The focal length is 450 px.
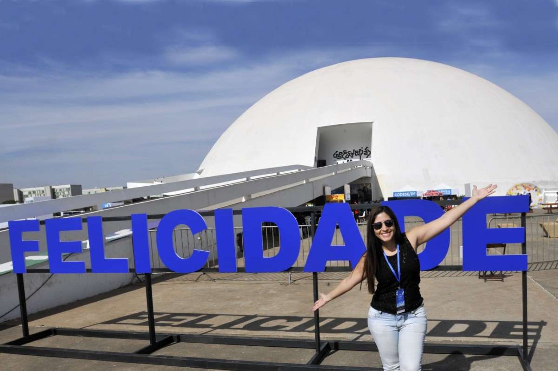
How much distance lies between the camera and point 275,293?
385 inches

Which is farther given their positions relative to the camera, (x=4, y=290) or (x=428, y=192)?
(x=428, y=192)

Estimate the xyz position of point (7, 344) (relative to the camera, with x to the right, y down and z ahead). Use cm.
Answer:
(-415, 244, 686)

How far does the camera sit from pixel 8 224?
6859 millimetres

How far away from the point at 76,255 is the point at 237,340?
202 inches

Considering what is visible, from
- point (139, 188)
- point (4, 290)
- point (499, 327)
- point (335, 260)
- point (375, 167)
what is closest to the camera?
point (335, 260)

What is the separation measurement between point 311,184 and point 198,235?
11.0 meters

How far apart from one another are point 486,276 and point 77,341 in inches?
336

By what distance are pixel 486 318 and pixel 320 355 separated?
10.4ft

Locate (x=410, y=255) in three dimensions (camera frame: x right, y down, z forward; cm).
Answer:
(110, 59, 375)

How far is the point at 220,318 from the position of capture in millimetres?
8086

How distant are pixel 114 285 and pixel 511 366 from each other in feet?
29.2

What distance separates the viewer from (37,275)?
9156mm

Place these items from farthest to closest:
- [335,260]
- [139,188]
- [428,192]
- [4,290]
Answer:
[428,192]
[139,188]
[4,290]
[335,260]

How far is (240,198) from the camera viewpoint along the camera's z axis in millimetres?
18000

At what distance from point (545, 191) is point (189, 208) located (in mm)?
27715

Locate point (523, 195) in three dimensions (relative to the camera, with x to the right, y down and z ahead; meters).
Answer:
(2.84, 0.12, 5.20)

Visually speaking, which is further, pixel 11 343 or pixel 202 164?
pixel 202 164

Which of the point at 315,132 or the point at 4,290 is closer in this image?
the point at 4,290

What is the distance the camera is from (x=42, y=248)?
32.4 feet

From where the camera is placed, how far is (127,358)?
6.11 meters

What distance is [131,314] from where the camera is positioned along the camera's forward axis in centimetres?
861

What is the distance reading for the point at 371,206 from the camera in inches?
212
